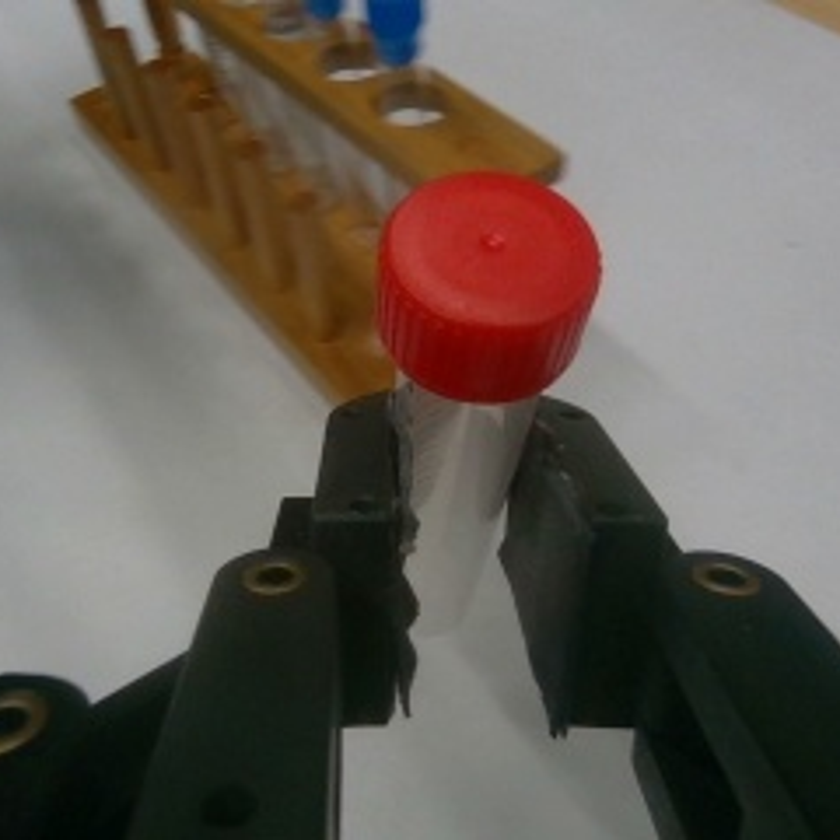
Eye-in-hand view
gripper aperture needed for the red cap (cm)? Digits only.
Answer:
1.6
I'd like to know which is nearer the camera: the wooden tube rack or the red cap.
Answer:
red cap
